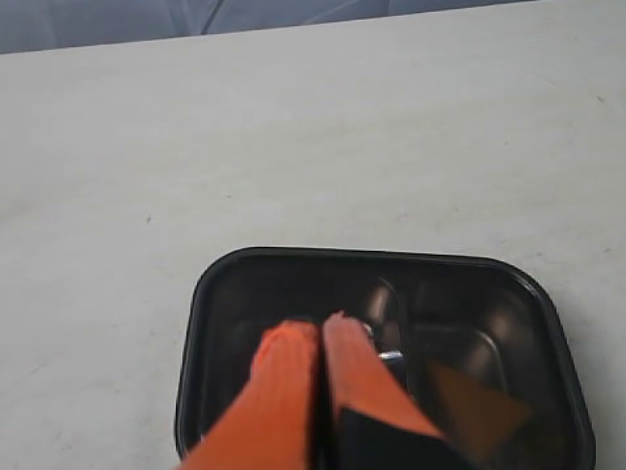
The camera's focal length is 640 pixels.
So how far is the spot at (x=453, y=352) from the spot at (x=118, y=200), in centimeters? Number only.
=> 28.1
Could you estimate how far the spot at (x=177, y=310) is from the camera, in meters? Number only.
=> 0.459
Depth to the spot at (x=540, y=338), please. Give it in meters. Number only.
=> 0.405
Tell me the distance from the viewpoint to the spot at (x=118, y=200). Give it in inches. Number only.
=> 20.3
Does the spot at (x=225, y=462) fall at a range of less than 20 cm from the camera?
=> yes
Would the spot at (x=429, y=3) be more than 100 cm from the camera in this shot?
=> no
